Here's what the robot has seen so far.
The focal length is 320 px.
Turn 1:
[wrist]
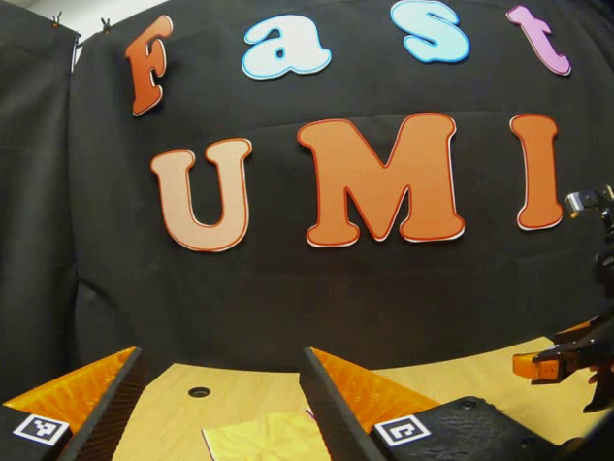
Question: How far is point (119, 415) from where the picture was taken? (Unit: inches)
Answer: roughly 3.4 inches

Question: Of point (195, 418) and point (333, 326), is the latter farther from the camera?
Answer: yes

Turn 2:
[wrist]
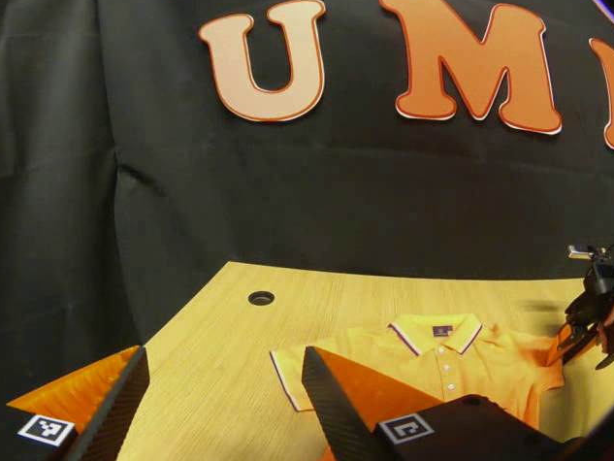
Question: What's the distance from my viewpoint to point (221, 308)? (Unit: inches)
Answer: roughly 23.8 inches

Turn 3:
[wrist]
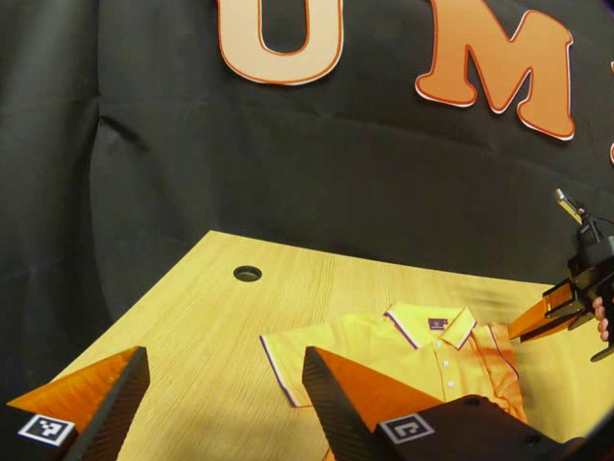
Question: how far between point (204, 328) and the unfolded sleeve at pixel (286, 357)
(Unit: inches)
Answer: roughly 5.3 inches

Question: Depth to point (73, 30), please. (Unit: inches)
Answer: roughly 16.6 inches

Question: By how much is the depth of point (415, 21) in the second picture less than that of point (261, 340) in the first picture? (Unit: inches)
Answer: 13.5 inches

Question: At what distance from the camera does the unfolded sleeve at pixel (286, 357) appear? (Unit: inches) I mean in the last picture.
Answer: roughly 15.7 inches

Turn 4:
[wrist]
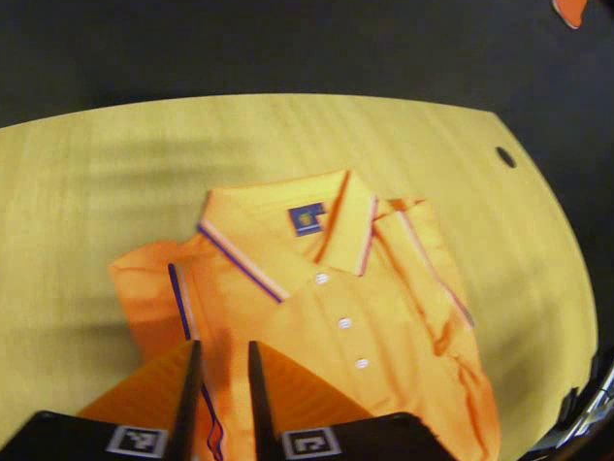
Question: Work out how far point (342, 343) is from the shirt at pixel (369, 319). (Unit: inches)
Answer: roughly 1.4 inches

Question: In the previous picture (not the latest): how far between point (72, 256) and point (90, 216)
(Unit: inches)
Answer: roughly 4.8 inches

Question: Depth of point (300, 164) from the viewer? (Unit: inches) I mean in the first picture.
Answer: roughly 28.8 inches

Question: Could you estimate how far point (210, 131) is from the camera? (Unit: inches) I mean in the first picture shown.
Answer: roughly 30.8 inches

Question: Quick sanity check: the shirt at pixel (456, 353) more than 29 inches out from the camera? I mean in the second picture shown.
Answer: no

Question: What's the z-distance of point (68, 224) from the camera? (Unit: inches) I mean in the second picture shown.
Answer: roughly 22.6 inches

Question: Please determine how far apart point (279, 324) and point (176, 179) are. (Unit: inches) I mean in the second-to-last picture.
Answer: roughly 18.0 inches

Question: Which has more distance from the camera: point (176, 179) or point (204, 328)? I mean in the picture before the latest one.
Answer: point (176, 179)

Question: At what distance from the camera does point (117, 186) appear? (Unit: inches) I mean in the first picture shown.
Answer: roughly 32.6 inches

